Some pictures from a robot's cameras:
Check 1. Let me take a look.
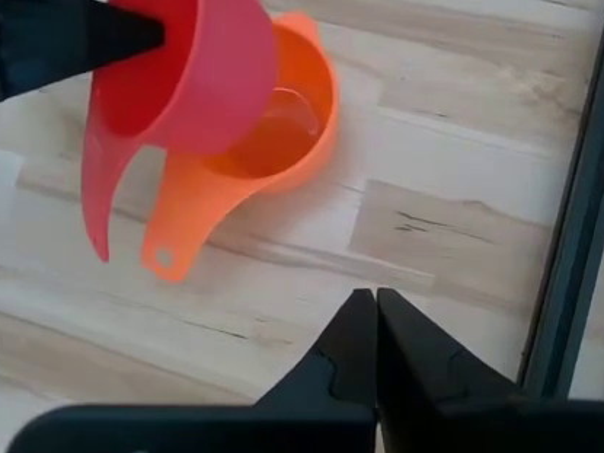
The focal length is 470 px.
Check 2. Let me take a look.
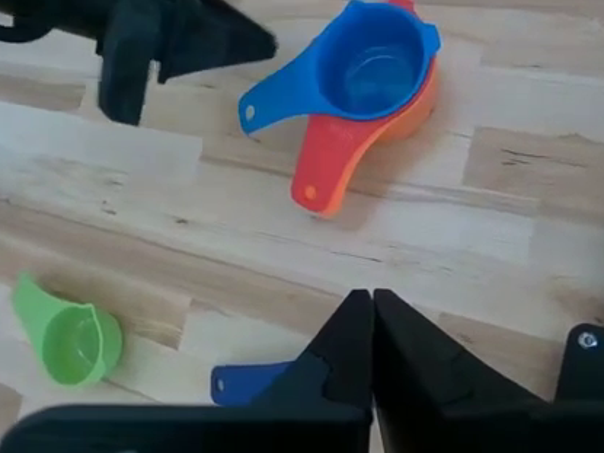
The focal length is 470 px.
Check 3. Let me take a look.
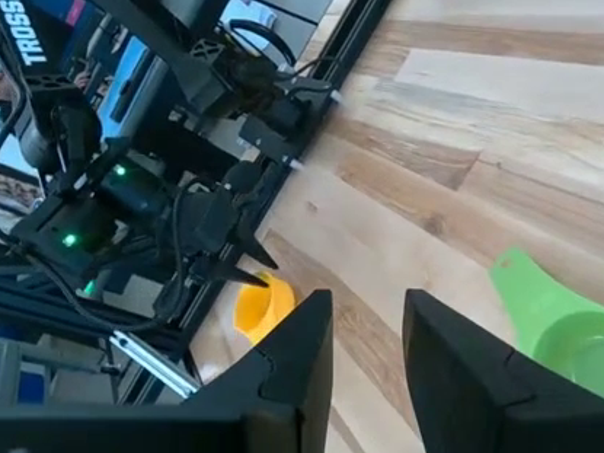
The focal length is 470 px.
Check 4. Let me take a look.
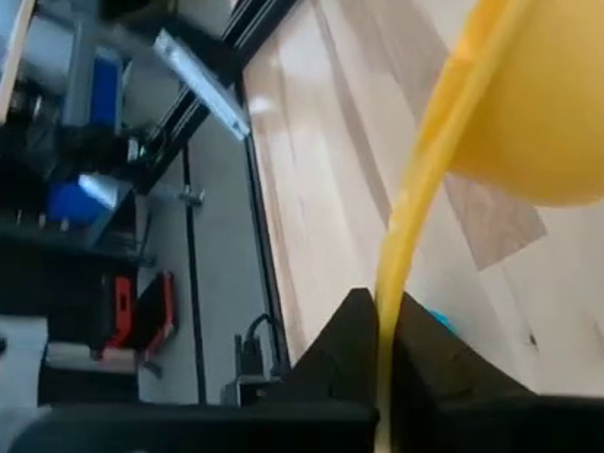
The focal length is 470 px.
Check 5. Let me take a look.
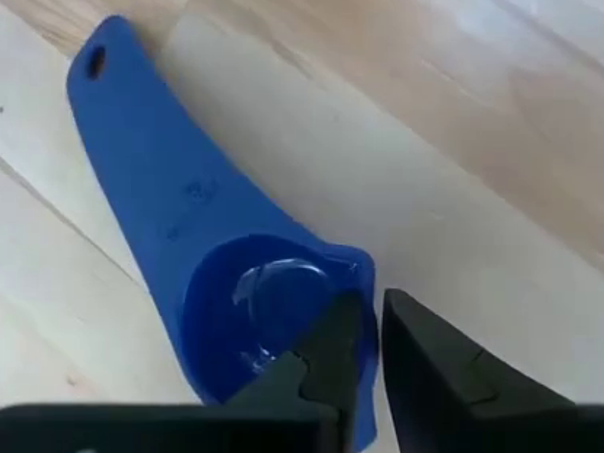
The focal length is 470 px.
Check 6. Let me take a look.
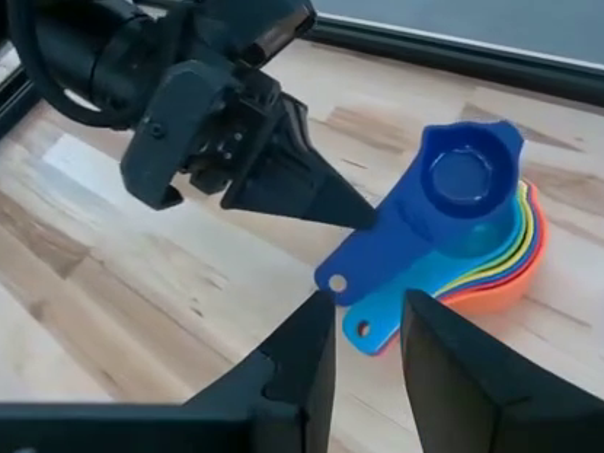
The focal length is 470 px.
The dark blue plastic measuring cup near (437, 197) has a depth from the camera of 0.239 meters.
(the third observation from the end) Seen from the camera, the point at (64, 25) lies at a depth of 3.047 meters.
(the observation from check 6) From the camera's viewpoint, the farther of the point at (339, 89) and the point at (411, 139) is the point at (339, 89).
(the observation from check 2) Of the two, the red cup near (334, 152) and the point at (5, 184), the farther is the point at (5, 184).
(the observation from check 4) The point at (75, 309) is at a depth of 2.492 meters.
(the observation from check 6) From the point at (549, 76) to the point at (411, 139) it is 0.125 meters.
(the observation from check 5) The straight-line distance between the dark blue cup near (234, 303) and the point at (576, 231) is 0.084 meters.
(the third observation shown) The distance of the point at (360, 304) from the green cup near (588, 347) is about 0.217 meters.
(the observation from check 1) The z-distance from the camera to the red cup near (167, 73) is 0.192 meters.
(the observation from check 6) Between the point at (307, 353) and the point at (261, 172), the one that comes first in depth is the point at (307, 353).
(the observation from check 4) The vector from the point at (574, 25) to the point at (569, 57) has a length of 0.004 meters.
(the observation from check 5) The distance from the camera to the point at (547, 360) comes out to 0.112 meters.
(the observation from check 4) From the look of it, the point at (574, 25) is 0.065 meters from the camera.
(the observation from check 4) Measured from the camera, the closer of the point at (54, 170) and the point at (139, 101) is the point at (54, 170).
